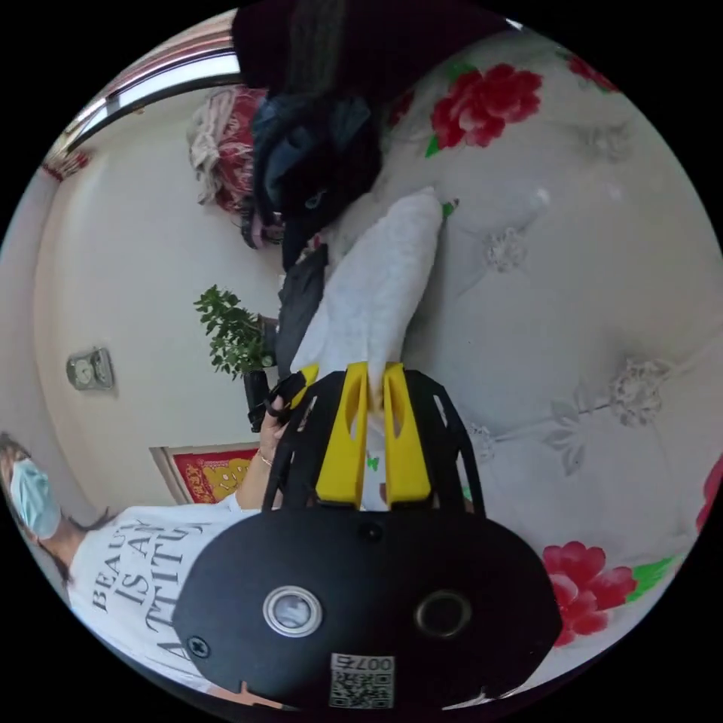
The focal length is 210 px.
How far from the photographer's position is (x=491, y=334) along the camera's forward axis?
142 millimetres

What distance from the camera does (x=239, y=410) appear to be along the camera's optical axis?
4.038 feet

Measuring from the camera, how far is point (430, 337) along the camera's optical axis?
0.201 metres

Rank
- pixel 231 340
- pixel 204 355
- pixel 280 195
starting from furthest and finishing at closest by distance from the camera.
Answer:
pixel 204 355, pixel 231 340, pixel 280 195

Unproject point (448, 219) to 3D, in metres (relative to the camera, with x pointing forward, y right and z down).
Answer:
(0.163, 0.080, -0.143)

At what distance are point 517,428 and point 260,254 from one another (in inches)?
53.20

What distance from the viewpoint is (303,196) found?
1.240 feet

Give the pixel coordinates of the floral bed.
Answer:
[602,317]

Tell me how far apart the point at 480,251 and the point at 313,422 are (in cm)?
17.3

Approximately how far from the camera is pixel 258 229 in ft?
2.799

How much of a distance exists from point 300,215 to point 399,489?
0.615 meters

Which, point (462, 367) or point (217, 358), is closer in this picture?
point (462, 367)

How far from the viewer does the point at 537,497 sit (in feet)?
0.334

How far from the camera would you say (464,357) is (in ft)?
0.548

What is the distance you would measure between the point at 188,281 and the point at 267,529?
1.376 metres

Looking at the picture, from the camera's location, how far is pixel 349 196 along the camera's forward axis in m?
0.346

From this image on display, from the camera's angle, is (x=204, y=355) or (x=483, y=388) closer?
(x=483, y=388)

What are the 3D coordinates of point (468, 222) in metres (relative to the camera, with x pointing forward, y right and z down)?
(0.145, 0.090, -0.128)
